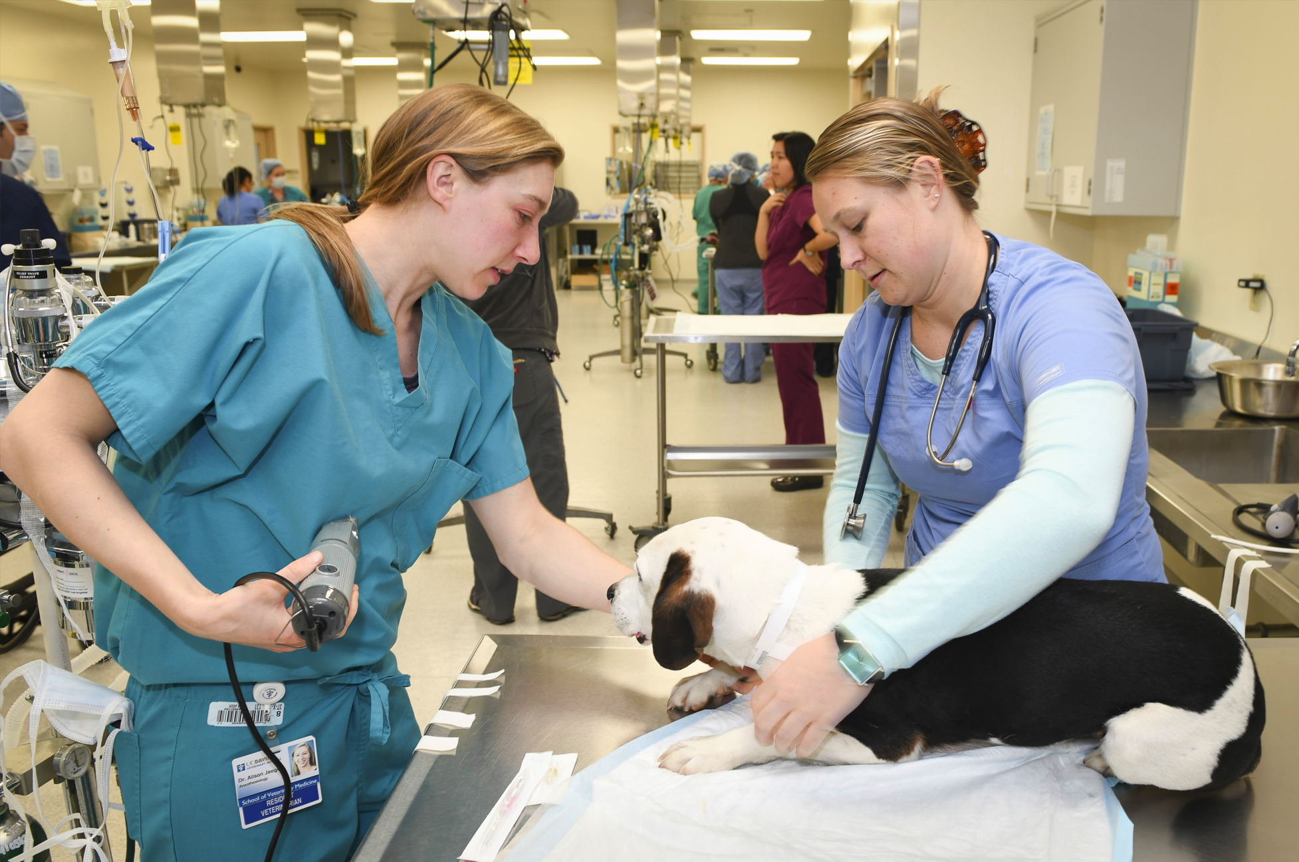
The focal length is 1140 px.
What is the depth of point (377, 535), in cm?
129.9
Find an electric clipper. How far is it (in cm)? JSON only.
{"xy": [329, 582], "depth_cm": 110.2}
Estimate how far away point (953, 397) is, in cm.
136.9
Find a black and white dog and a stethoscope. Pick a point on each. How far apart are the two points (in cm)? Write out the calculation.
Black and white dog: pixel (962, 684), depth ≈ 120.5 cm
Stethoscope: pixel (948, 360), depth ≈ 135.5 cm
Difference in the image plane ≈ 35.2 cm
Depth difference = 135.5 − 120.5 = 15.0 cm
Total distance = √(difference in the image plane² + depth difference²) = √(35.2² + 15.0²) = 38.3 cm
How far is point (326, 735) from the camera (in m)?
1.281
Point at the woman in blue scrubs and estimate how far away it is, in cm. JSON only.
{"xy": [1008, 430], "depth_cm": 132.1}
